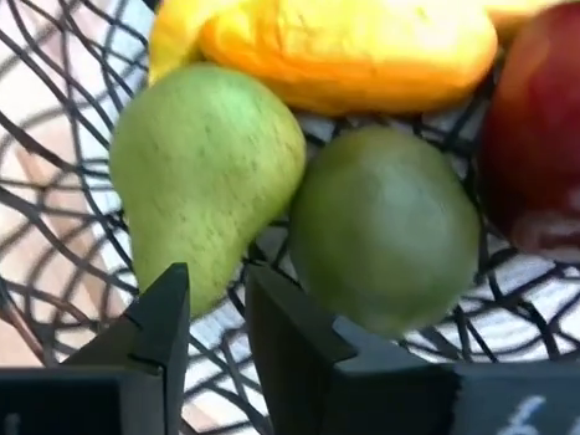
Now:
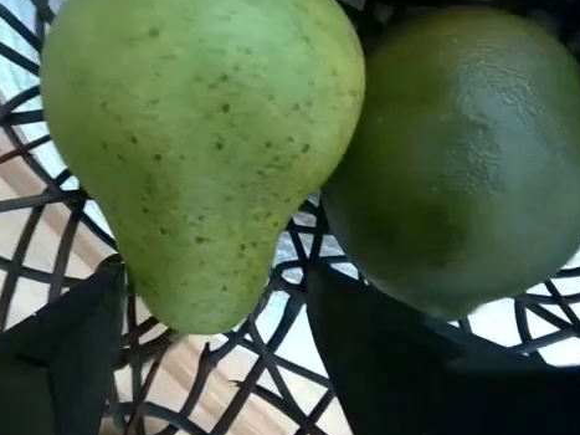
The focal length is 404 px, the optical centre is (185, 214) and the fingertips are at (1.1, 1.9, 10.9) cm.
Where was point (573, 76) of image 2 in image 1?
[443, 165]
